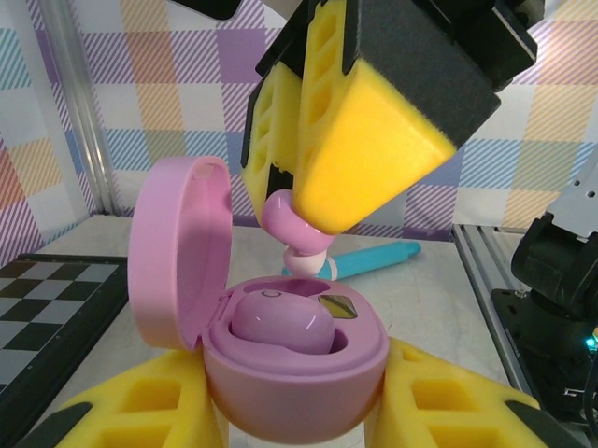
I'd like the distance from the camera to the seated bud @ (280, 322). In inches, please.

2.7 inches

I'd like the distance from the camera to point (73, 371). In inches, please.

15.3 inches

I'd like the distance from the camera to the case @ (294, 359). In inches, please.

2.5 inches

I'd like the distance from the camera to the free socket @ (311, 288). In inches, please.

4.0 inches

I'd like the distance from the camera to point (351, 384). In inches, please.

2.4 inches

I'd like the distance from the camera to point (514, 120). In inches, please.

23.7 inches

